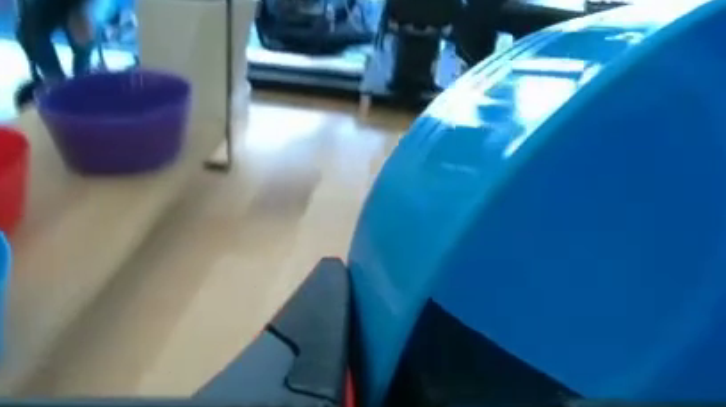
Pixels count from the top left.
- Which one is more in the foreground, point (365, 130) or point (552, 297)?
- Closer: point (552, 297)
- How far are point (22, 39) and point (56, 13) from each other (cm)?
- About 19.2 cm.
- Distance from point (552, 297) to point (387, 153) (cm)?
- Around 49.3 cm.
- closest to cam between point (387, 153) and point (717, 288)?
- Point (717, 288) is in front.
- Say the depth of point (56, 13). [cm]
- It's about 229.6 cm away.
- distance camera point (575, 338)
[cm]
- Depth: 15.7 cm.
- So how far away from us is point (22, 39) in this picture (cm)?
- Somewhere near 230.1 cm.
